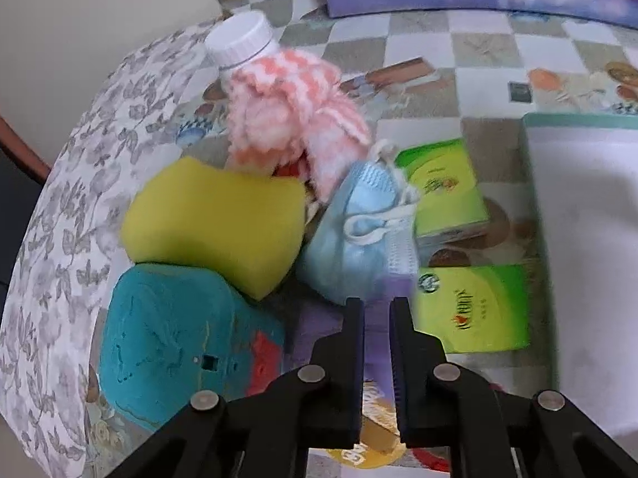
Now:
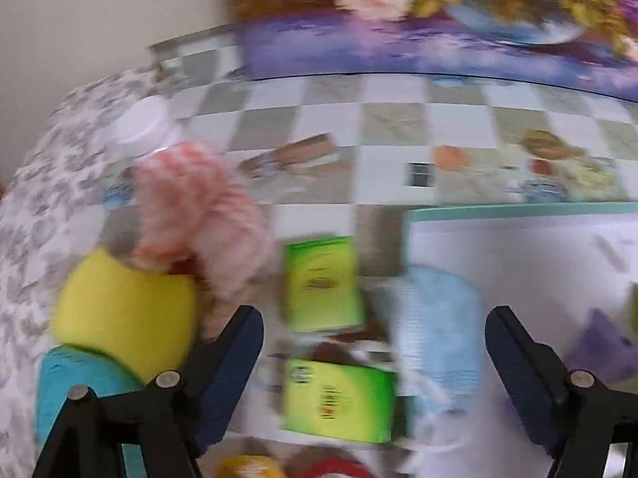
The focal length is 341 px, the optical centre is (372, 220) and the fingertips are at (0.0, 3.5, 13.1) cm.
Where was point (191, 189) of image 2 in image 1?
[301, 85]
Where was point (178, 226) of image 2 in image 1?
[286, 122]
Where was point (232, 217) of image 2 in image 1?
[341, 122]
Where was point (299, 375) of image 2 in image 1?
[428, 283]
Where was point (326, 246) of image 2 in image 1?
[444, 147]
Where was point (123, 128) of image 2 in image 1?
[217, 40]
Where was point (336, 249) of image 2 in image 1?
[454, 150]
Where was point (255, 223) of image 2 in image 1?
[363, 132]
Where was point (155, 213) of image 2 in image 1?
[258, 113]
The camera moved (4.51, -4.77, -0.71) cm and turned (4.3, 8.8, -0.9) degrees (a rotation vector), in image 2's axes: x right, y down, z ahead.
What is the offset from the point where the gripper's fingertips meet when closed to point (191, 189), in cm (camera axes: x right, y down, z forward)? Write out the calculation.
Match in image 1: (301, 85)
Lens distortion: too large to triangulate
Depth by eye: about 18.9 cm
Right of the camera: about -11.2 cm
Down from the camera: about -1.9 cm
From the fingertips = (right, down, depth) - fingertips = (-11.2, -1.9, 18.9) - (0.0, 3.5, 13.1) = (-11.2, -5.4, 5.8) cm
Between the fingers? no
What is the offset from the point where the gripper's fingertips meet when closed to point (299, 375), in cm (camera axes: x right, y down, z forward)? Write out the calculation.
Match in image 1: (428, 283)
Lens distortion: too large to triangulate
Depth by eye: about 18.4 cm
Right of the camera: about -4.3 cm
Down from the camera: about 9.2 cm
From the fingertips = (right, down, depth) - fingertips = (-4.3, 9.2, 18.4) - (0.0, 3.5, 13.1) = (-4.3, 5.7, 5.3) cm
Between the fingers? no
